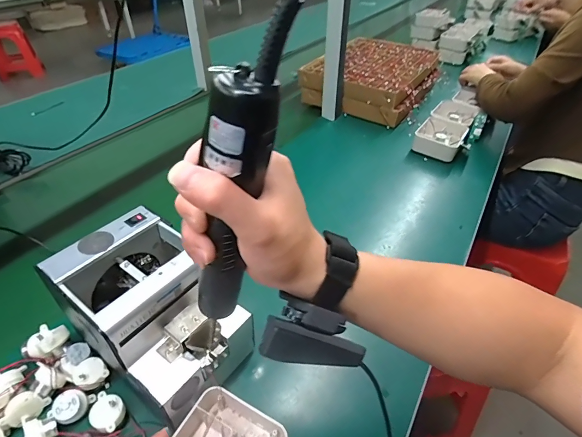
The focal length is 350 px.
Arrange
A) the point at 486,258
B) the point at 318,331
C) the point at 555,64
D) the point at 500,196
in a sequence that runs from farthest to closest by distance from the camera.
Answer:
the point at 486,258 → the point at 500,196 → the point at 555,64 → the point at 318,331

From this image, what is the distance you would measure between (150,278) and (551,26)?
6.235 feet

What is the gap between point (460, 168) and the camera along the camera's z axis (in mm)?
776

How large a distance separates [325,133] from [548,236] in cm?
62.0

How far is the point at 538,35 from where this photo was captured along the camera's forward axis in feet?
5.027

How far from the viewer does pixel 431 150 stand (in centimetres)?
79.4

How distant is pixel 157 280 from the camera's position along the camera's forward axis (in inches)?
13.50

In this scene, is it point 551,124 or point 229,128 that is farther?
point 551,124

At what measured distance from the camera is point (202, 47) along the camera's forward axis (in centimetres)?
102.1

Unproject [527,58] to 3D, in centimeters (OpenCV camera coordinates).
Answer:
(102.8, -69.6, 152.2)

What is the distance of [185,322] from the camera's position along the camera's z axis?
35.5cm

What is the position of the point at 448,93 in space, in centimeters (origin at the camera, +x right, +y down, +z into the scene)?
(47.2, -37.4, 105.0)

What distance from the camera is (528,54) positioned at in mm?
1506

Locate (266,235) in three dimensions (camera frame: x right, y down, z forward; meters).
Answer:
(-0.015, 0.010, 0.209)

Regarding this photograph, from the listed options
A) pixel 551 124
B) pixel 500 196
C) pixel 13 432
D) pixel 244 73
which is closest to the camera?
pixel 244 73

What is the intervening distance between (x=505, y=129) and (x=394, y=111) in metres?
0.273

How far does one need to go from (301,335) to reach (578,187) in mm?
896

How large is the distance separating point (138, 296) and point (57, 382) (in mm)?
167

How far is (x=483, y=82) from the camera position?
35.81 inches

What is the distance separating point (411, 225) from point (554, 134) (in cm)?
52.6

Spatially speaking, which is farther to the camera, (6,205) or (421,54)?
(421,54)

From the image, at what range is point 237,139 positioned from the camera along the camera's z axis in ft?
0.616
